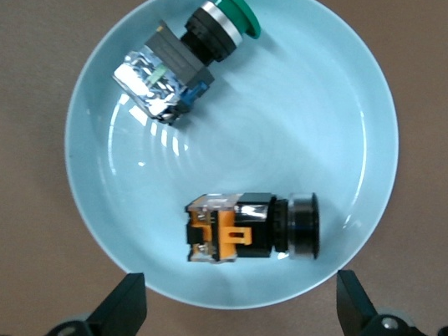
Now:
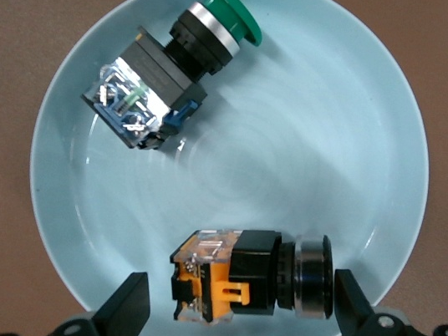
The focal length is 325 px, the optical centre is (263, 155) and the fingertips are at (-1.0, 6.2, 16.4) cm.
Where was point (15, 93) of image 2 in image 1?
[47, 78]
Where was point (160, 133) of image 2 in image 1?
[175, 110]
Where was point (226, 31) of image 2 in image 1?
[232, 25]
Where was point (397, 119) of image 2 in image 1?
[373, 102]
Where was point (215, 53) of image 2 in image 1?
[222, 43]
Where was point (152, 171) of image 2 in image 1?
[166, 144]
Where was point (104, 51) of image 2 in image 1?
[128, 42]
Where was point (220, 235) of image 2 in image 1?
[224, 196]
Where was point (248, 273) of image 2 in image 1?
[250, 218]
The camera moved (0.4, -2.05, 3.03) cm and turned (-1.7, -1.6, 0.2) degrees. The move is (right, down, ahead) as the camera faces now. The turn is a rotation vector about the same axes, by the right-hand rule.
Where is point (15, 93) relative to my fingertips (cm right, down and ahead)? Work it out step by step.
Match in image 1: (47, 78)
Lens distortion: small
Without the rotation = (47, 78) rotated by (1.7, 1.6, -0.2) degrees = (58, 70)
Disparity in x = 58 - 15 = 43 px
Pixels from centre = 58 - 263 = -205 px
Depth = (focal length × move right - pixels from centre × move ahead) / disparity = (325 × 0.4 - (-205) × 3.03) / 43 = (130 - (-621.15)) / 43 = 751.15 / 43 = 17.5 cm
Right of the camera ≈ -13.5 cm
Down from the camera ≈ -3.4 cm
Offset = (right, down, depth) - fingertips = (-13.5, -3.4, 17.5) - (-1.0, 6.2, 16.4) = (-12.5, -9.6, 1.1) cm
Would the fingertips close on that exact spot? no
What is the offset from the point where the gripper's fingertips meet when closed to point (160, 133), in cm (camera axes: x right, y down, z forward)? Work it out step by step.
Match in image 1: (175, 110)
Lens distortion: small
Without the rotation = (175, 110) rotated by (1.7, 1.6, -0.2) degrees = (184, 101)
Disparity in y = 101 - 133 = -32 px
Pixels from centre = 101 - 155 = -54 px
Depth = (focal length × move down - pixels from centre × move ahead) / disparity = (325 × (-2.05) - (-54) × 3.03) / (-32) = (-666.25 - (-163.62)) / (-32) = -502.63 / (-32) = 15.7 cm
Right of the camera = (x - centre x) × depth / focal length = (160 - 263) × 15.7 / 325 = -5.0 cm
Down from the camera = (y - centre y) × depth / focal length = (133 - 155) × 15.7 / 325 = -1.1 cm
Offset = (right, down, depth) - fingertips = (-5.0, -1.1, 15.7) - (-1.0, 6.2, 16.4) = (-4.0, -7.3, -0.7) cm
Would the fingertips close on that exact spot? no
